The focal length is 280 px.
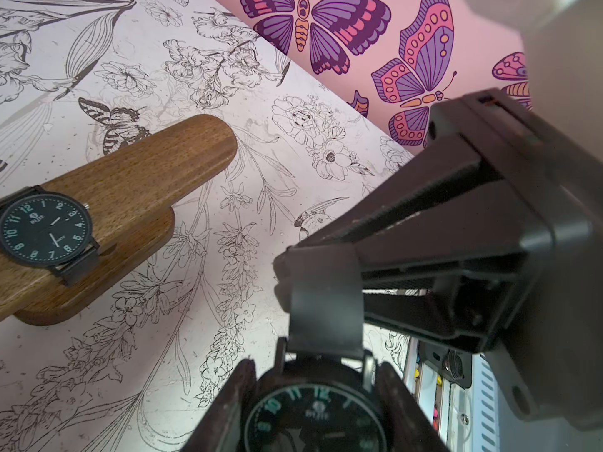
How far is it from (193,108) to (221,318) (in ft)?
0.883

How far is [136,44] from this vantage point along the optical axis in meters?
0.403

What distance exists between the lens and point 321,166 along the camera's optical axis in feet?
1.412

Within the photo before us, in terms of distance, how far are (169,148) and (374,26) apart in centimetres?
44.2

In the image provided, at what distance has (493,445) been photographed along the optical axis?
305 mm

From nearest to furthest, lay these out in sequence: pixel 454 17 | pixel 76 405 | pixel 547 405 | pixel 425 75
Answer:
pixel 547 405 < pixel 76 405 < pixel 454 17 < pixel 425 75

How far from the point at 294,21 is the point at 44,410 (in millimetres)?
622

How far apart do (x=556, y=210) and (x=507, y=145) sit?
2.7 centimetres

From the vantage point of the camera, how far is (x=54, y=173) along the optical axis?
275mm

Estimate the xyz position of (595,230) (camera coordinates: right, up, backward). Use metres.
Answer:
(0.074, -0.001, -0.067)

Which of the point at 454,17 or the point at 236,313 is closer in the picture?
the point at 236,313

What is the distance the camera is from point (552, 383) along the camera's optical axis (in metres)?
0.081

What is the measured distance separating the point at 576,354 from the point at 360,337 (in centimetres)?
6.0

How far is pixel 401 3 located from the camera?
44.8 centimetres

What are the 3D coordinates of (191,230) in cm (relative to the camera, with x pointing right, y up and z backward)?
(-11.3, -0.4, -29.8)

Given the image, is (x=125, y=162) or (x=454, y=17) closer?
(x=125, y=162)

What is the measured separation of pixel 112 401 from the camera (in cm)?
21.2

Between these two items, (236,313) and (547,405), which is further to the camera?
(236,313)

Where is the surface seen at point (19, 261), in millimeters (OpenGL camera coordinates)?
(-149, -18, -158)

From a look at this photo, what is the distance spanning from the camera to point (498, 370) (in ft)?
0.324

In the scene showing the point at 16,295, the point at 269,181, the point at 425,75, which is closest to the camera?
the point at 16,295

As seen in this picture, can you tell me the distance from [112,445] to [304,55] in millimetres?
616

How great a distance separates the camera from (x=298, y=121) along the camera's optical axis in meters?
0.463
